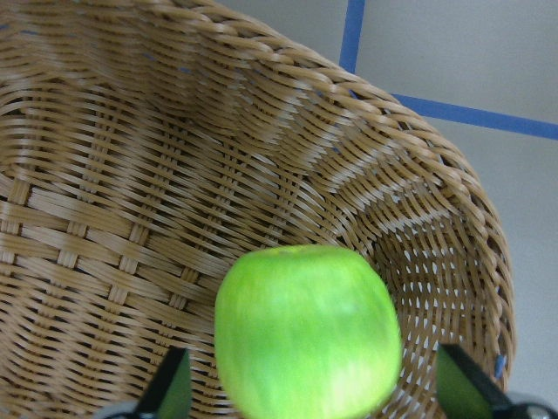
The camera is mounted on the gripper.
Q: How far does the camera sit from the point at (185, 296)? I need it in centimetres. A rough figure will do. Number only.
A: 22
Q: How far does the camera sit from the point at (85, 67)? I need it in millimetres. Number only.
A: 191
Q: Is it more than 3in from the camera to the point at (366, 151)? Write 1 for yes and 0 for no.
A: 1
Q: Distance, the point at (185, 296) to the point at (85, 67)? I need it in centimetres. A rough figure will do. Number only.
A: 12
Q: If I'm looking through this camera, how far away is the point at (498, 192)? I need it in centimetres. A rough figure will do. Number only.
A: 26
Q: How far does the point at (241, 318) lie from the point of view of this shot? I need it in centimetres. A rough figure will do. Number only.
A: 17
